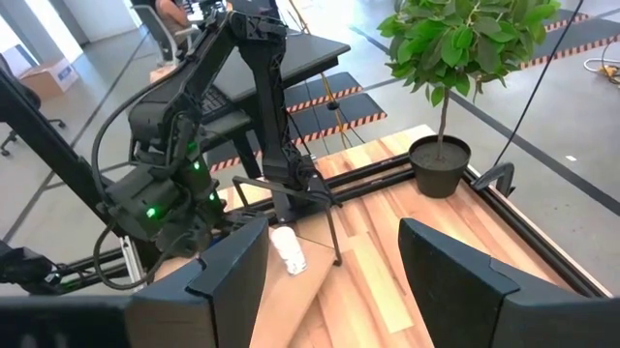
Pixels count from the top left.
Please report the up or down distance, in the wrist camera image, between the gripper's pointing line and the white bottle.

Down by 22.5 centimetres.

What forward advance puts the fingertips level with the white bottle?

35.9 centimetres.

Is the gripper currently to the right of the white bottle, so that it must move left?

Yes.

